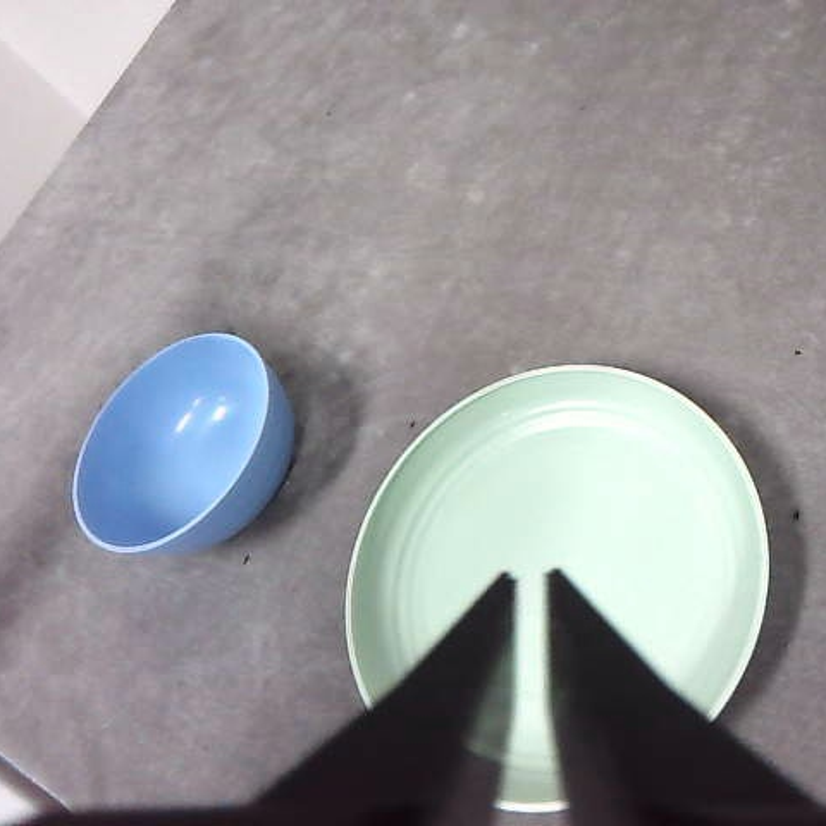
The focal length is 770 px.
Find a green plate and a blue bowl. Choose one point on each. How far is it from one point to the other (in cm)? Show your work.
Green plate: pixel (589, 472), depth ~ 37.8 cm
Blue bowl: pixel (188, 448), depth ~ 48.9 cm
Gap in the image plane ~ 24.3 cm
Depth gap = 48.9 - 37.8 = 11.1 cm
Total distance = sqrt(gap in the image plane**2 + depth gap**2) = sqrt(24.3**2 + 11.1**2) = 26.7 cm
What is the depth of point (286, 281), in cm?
54.8
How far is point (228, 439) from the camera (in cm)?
48.5
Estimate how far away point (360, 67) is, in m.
0.638
